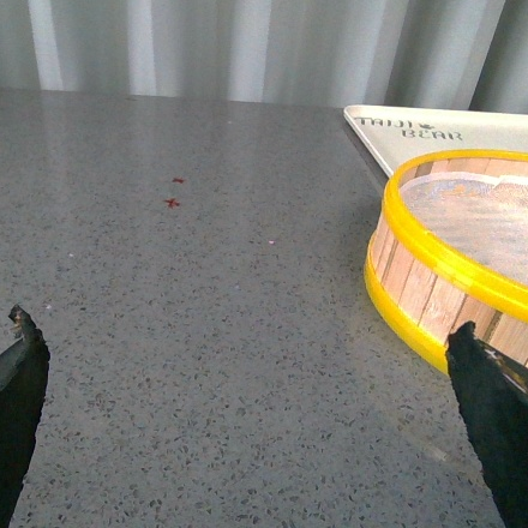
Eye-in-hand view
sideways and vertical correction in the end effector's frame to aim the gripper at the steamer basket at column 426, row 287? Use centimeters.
Right 11.4 cm, down 7.9 cm.
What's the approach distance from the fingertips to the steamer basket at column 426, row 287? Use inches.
5.3 in.
